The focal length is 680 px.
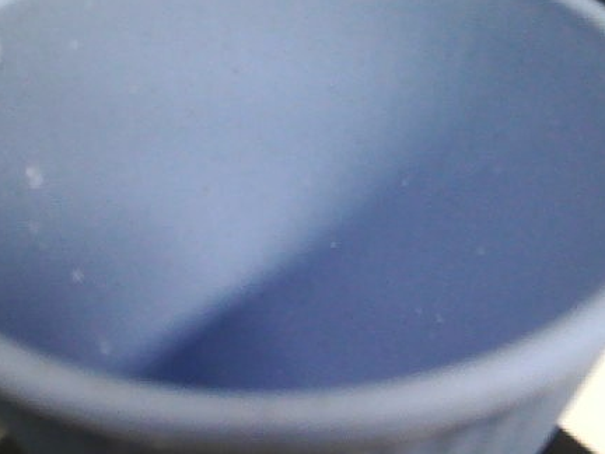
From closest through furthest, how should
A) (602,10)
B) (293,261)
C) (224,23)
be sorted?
(602,10) → (224,23) → (293,261)

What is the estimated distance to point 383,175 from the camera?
4.65 inches

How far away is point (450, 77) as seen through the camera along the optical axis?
0.10 m

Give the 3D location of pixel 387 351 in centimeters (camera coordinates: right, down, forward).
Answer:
(1.7, 2.4, 13.4)

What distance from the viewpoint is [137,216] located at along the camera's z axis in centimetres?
11.4

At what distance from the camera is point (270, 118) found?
11.6 centimetres

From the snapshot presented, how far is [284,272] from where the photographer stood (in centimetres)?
13.5

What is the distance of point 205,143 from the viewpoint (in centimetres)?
11.5

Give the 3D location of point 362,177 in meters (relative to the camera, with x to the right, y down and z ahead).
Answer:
(0.010, -0.009, 0.120)

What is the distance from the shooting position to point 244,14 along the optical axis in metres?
0.10

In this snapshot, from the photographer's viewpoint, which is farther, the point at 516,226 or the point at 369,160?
the point at 369,160

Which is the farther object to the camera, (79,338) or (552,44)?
(79,338)

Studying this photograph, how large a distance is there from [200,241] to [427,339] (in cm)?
4.5

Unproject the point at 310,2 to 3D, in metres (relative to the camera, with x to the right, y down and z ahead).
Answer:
(0.001, -0.034, 0.105)

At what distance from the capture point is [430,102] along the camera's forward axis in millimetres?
106

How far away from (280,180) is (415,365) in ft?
0.14

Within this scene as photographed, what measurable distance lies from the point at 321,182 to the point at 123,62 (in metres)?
0.04

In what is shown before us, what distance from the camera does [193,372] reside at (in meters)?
0.14

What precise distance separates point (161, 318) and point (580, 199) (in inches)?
3.06

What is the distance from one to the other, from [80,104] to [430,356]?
0.07m

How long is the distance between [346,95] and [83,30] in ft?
0.14

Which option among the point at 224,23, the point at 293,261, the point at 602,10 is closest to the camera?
the point at 602,10
